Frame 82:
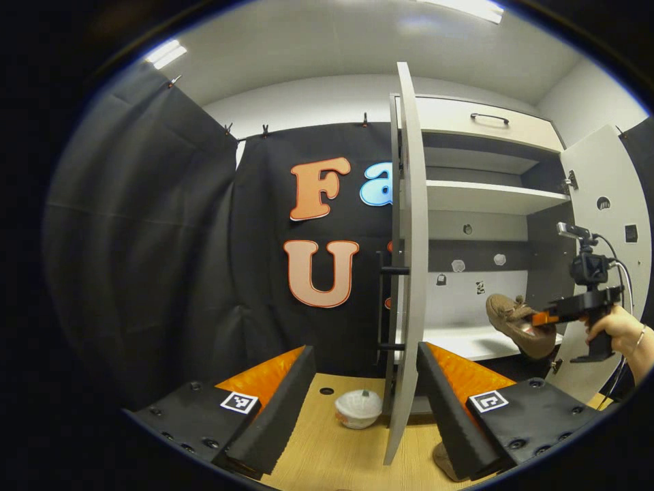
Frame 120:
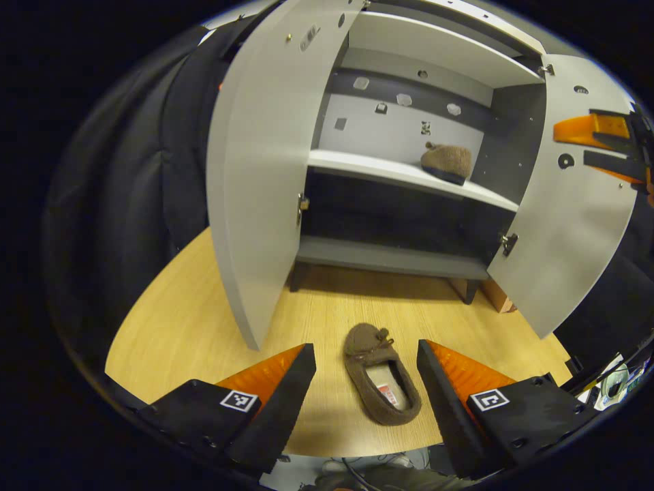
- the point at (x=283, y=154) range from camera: 0.22m
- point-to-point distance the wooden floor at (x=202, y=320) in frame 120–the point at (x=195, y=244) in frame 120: 0.34m
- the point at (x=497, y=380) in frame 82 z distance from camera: 0.06m
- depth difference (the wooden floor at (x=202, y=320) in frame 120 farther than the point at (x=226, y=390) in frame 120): 0.30m
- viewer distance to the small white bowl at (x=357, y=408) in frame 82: 0.43m
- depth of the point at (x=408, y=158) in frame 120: 0.58m
